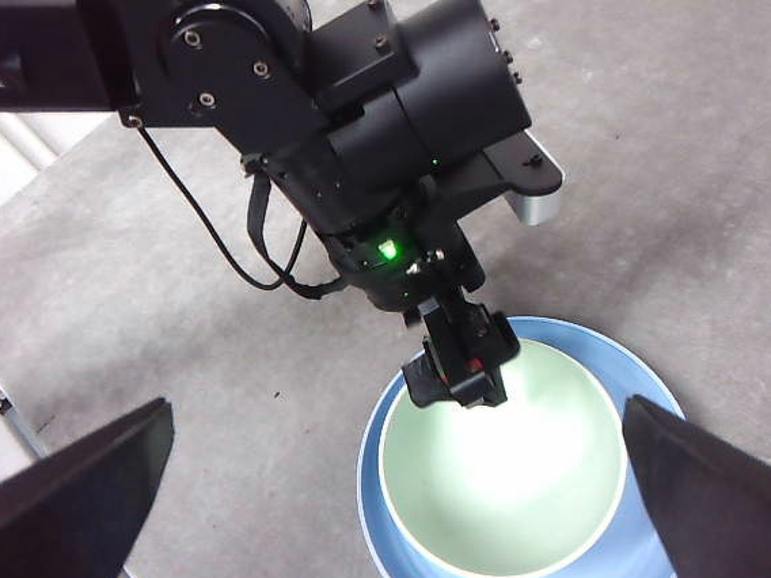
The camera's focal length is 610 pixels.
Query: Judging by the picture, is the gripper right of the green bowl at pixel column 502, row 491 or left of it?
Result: left
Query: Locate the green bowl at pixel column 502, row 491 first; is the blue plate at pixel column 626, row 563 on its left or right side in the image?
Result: right
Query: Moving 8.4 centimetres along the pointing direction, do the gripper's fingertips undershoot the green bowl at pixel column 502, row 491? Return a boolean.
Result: true
